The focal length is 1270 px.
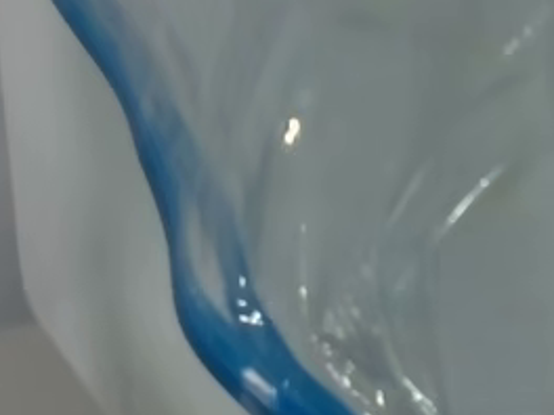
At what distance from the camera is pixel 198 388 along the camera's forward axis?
544 mm

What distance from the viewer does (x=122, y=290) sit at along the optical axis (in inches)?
23.59

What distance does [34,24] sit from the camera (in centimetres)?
63.0

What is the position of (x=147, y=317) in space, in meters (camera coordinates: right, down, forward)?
(-0.057, 0.049, 0.579)

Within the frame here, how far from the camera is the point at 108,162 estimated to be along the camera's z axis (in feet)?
1.908

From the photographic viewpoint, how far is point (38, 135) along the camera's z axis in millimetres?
661

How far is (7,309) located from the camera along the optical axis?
78.2cm

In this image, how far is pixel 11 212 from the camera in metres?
0.754

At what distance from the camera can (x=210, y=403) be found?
1.758 ft

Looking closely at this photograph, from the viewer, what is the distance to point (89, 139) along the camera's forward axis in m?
0.595
